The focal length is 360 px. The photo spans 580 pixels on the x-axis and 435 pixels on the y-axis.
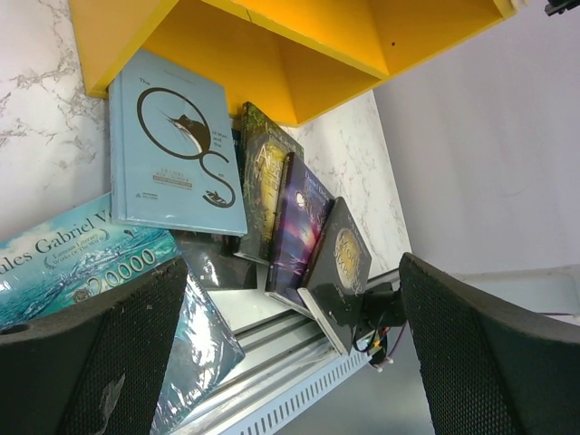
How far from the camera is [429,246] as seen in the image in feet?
2.91

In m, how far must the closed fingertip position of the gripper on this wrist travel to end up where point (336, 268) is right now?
0.41

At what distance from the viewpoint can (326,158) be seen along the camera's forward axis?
679mm

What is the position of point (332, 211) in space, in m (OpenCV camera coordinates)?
(0.062, -0.012, 0.593)

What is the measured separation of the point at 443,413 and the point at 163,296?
0.322 feet

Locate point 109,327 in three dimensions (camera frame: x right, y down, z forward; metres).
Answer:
(-0.047, 0.028, 0.089)

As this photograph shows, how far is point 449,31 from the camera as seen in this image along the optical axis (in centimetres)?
44.2

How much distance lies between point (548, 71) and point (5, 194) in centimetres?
89.6

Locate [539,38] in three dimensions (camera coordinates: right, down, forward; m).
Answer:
(0.492, -0.363, 0.706)

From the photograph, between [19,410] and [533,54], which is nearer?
[19,410]

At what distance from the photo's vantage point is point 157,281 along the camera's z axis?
0.12 metres

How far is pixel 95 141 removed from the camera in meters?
0.37

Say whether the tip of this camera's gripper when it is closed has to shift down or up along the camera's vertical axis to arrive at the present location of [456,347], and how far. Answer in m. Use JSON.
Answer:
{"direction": "down", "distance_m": 0.017}

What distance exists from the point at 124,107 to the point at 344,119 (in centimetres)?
50.8

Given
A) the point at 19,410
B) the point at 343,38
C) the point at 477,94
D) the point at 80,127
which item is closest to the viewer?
the point at 19,410

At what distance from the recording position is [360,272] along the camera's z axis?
623 millimetres

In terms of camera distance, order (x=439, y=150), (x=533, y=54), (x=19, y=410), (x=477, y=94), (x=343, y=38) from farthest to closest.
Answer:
(x=439, y=150)
(x=477, y=94)
(x=533, y=54)
(x=343, y=38)
(x=19, y=410)

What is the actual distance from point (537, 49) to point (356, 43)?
0.51 meters

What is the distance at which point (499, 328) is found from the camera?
7.6 centimetres

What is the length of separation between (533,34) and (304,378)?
792 millimetres

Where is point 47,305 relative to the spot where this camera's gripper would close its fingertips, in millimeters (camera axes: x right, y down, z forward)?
(-196, 51, 131)

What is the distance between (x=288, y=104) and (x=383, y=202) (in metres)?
0.34

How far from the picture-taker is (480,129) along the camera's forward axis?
0.79m

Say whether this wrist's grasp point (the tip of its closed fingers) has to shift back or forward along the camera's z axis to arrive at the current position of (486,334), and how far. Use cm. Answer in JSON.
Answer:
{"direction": "back", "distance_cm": 6.8}

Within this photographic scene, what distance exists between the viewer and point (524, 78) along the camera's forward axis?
72.7 centimetres

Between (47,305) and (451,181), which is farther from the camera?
(451,181)

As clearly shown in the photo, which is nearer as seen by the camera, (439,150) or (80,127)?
(80,127)
